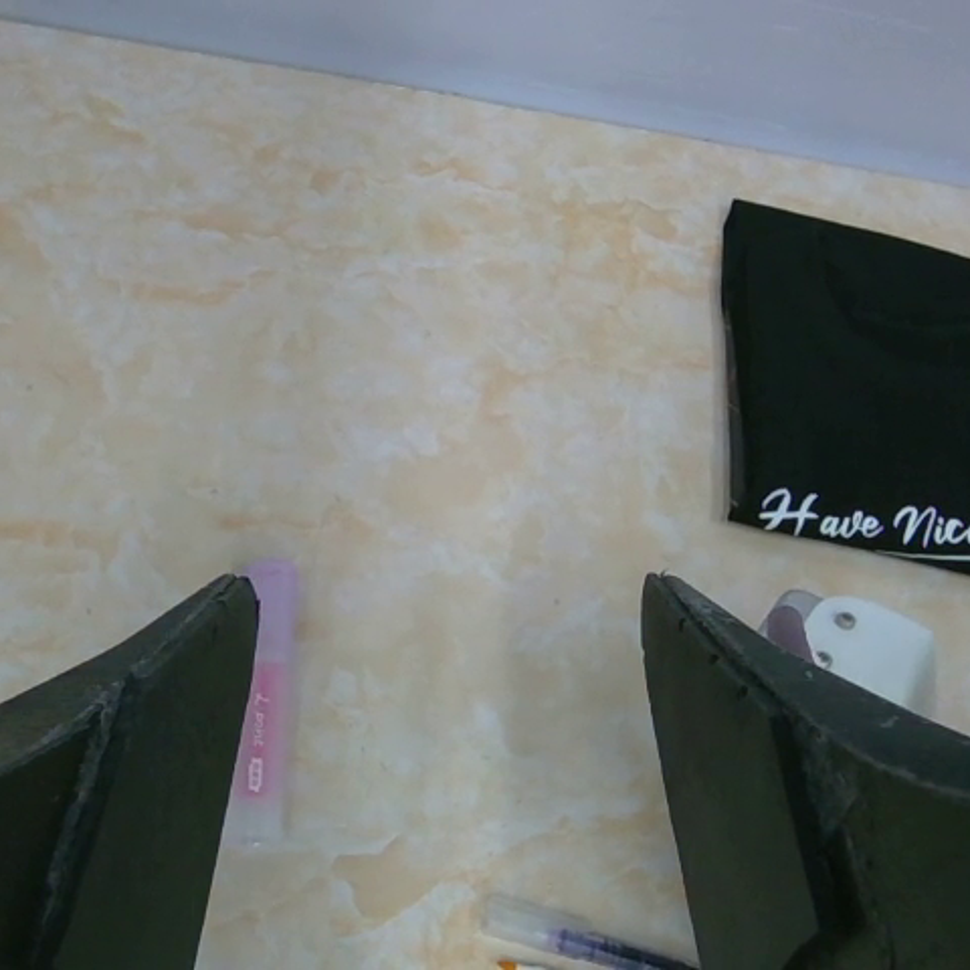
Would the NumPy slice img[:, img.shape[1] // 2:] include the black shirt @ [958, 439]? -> yes
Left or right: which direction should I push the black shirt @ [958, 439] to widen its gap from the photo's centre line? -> right
